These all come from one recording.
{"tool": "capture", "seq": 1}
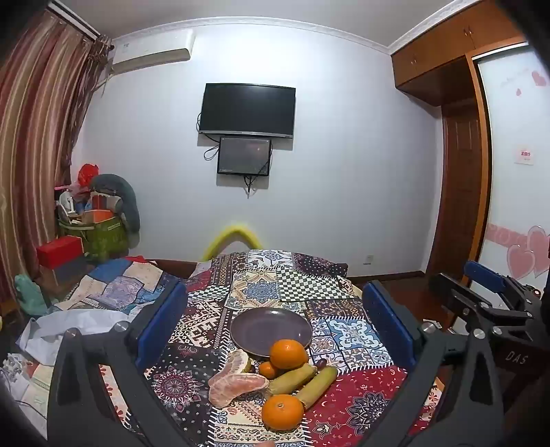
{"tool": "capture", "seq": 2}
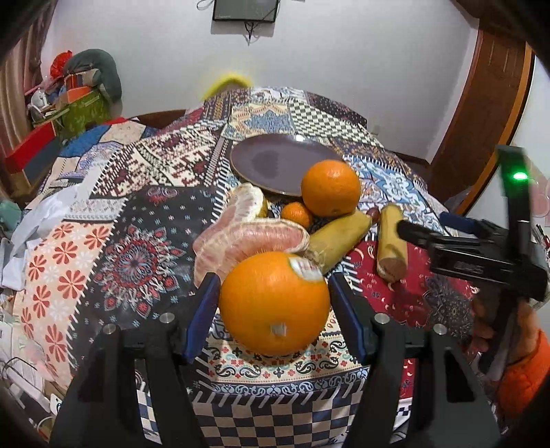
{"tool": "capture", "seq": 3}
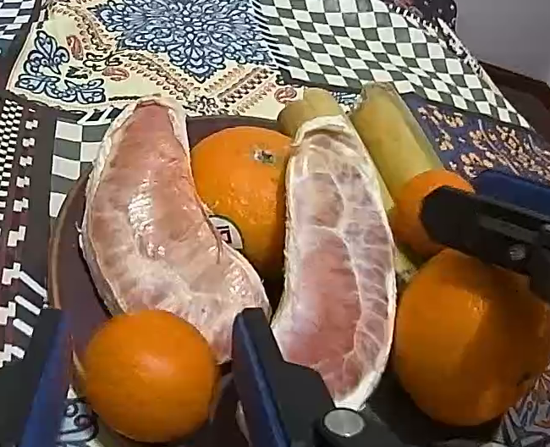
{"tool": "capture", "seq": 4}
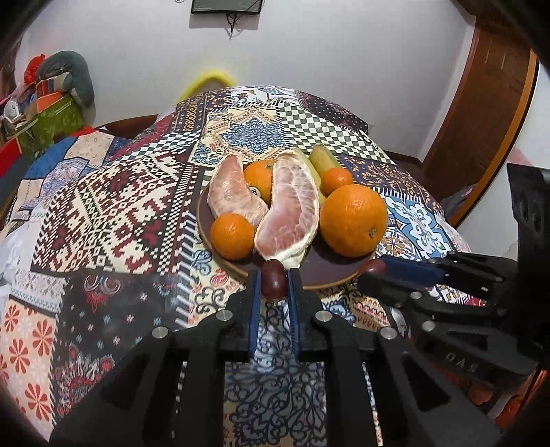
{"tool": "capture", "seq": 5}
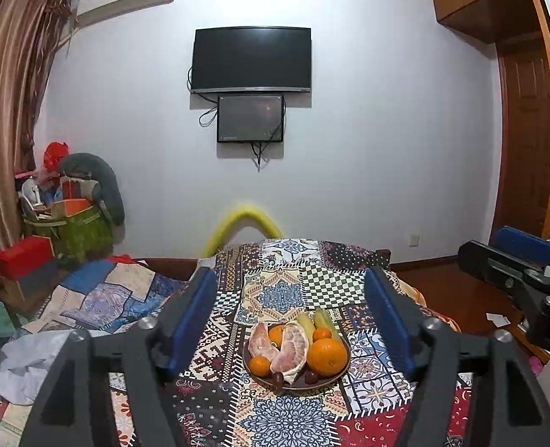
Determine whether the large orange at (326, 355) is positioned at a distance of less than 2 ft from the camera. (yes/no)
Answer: Yes.
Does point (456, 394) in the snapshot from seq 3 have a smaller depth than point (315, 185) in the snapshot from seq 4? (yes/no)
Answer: Yes.
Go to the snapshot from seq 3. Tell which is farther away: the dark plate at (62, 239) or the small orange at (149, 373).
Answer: The dark plate.
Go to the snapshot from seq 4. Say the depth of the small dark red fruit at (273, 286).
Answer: 0.4 ft.
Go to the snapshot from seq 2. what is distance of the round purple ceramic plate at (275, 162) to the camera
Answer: 1.1 ft.
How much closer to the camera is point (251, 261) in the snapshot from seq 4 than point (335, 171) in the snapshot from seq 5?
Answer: 4.8 ft.
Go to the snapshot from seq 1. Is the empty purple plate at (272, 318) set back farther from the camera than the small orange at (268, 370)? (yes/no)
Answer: Yes.
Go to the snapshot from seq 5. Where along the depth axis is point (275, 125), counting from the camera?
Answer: 4.7 ft.
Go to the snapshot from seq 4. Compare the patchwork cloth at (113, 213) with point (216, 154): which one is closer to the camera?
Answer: The patchwork cloth at (113, 213).
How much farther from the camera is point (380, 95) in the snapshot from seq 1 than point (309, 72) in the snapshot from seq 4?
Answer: 1.4 ft.
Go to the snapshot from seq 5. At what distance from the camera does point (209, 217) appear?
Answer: 5.4 ft.
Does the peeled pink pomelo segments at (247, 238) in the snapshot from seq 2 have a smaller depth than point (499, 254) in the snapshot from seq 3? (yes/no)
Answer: No.
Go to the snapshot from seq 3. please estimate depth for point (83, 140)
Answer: 0.8 ft.
